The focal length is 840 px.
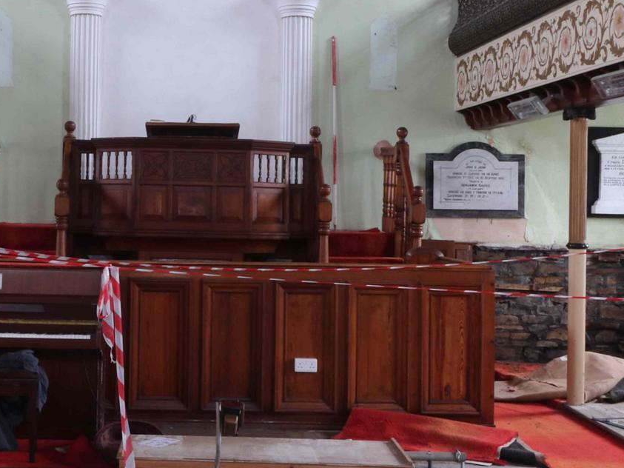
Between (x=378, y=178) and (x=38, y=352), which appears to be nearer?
(x=38, y=352)

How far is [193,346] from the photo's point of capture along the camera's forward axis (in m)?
6.19

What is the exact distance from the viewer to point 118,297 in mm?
5407

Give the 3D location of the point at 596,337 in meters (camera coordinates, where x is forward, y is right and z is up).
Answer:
(9.96, 3.03, -1.11)

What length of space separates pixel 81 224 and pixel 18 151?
219 cm

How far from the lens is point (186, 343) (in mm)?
6209

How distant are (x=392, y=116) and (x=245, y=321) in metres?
4.31

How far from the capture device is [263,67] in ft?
31.6

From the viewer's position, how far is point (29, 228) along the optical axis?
321 inches

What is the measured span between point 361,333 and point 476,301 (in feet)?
2.90

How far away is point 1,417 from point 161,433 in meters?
1.12

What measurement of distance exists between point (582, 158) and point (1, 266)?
16.0 ft

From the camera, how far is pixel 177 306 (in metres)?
6.20

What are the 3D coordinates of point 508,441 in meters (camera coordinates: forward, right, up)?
(6.11, 1.29, -1.39)

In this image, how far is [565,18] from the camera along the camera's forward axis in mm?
7366

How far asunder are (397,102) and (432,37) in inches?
33.5

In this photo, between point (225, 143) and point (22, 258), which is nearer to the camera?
point (22, 258)

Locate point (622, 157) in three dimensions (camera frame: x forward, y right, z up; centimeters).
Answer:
(1000, 336, 87)

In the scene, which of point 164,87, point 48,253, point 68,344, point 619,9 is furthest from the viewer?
point 164,87

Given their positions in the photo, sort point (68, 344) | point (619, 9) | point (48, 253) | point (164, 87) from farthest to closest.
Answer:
point (164, 87) > point (48, 253) > point (619, 9) > point (68, 344)

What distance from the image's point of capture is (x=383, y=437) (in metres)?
6.05

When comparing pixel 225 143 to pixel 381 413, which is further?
pixel 225 143

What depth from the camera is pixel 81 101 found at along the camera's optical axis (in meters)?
9.13
